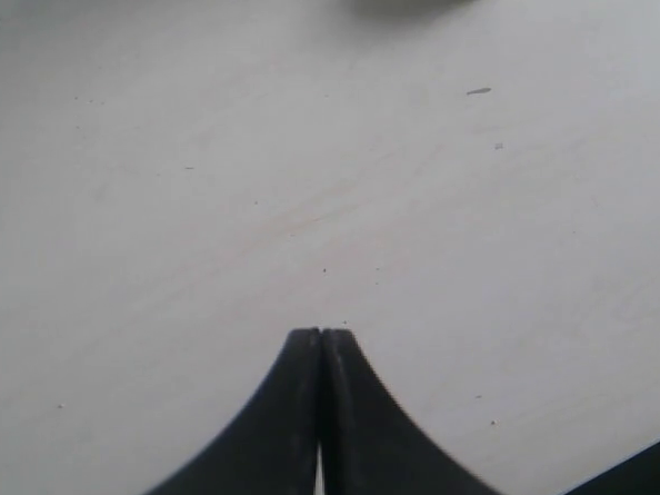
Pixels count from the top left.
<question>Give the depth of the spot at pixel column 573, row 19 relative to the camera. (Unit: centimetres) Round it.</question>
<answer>Around 30cm</answer>
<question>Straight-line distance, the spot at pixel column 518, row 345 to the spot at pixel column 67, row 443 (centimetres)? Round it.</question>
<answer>Around 25cm</answer>
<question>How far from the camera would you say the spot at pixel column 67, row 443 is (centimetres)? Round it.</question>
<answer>Around 30cm</answer>
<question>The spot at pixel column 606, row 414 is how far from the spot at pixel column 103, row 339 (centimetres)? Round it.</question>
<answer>Around 27cm</answer>
